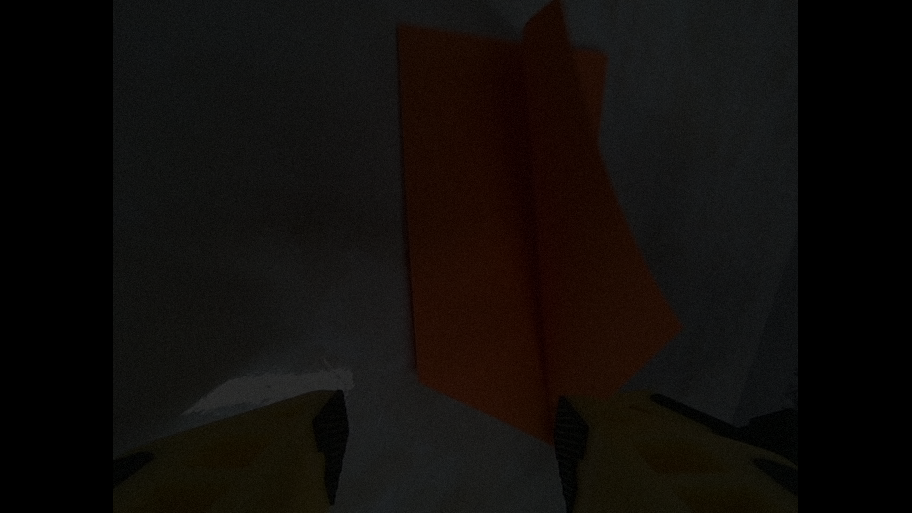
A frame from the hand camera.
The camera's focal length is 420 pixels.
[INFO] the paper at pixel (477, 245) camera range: 0.143 m
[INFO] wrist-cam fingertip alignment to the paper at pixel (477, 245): Right 0.009 m, then up 0.014 m
